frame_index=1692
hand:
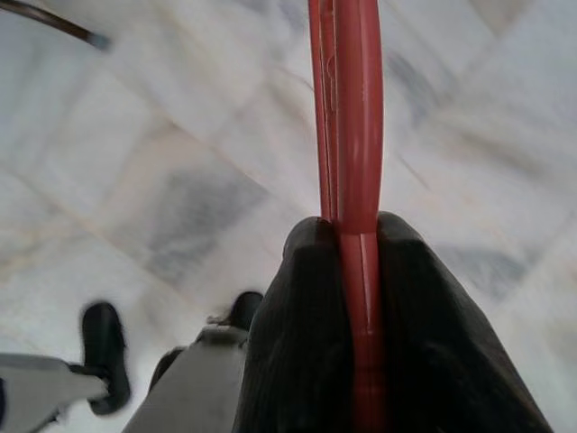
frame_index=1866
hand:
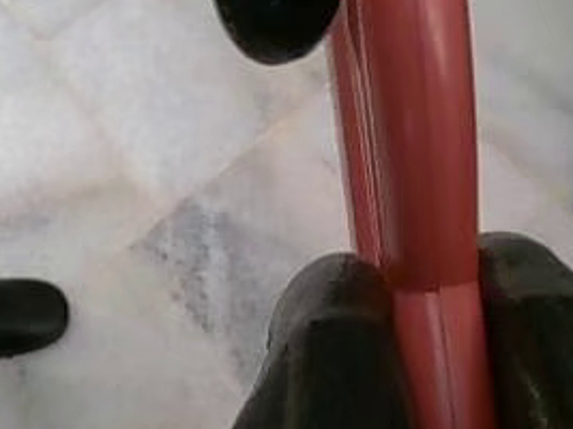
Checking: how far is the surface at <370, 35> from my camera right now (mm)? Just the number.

76

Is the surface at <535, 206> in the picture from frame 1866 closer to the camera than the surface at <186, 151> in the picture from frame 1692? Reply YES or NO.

NO.

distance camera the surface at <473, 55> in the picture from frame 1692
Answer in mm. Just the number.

679

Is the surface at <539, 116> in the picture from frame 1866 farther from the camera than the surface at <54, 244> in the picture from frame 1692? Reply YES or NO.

YES.

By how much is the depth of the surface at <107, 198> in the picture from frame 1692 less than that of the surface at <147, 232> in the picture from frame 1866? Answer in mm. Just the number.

167

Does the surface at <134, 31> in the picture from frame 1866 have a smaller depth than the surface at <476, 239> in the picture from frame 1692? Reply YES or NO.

NO.

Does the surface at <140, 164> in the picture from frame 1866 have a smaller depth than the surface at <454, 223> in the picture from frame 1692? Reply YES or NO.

NO.

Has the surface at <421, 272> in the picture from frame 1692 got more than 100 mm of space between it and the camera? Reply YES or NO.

NO.

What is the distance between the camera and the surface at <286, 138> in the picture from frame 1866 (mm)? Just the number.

901

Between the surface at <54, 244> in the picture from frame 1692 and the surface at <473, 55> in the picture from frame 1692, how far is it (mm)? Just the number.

850

